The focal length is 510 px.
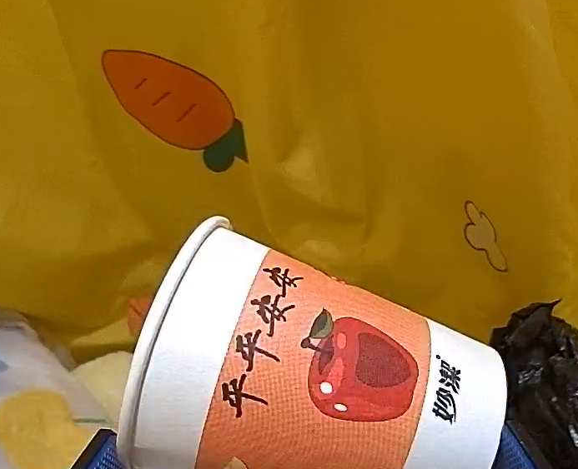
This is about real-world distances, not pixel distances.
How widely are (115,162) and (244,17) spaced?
0.630 feet

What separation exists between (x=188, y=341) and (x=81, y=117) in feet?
1.28

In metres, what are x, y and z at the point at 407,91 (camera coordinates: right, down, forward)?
(0.090, -0.113, 0.377)

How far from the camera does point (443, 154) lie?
0.38 m

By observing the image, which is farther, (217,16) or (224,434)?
(217,16)

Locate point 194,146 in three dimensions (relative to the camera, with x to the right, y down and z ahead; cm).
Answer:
(-8.8, -8.4, 46.8)

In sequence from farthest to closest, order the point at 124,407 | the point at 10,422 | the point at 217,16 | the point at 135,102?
the point at 135,102 > the point at 217,16 > the point at 10,422 > the point at 124,407

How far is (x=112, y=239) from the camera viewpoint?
468mm

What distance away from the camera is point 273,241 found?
18.76 inches

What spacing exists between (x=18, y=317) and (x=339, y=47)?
1.180ft

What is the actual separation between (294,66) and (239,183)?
14.1 centimetres

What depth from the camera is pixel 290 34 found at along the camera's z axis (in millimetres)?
373

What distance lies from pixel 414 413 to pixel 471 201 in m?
0.30

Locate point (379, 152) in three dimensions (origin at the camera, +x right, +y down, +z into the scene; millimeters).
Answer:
(77, -71, 431)

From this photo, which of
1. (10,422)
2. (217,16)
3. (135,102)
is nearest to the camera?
(10,422)

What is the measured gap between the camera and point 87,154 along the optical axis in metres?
0.44

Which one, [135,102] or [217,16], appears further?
[135,102]

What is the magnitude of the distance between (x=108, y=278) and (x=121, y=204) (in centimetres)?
7.5

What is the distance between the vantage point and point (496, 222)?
1.168 feet

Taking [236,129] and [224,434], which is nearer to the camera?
[224,434]

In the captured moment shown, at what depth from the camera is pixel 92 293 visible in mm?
474

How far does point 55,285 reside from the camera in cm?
42.6

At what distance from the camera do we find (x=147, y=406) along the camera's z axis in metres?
0.09
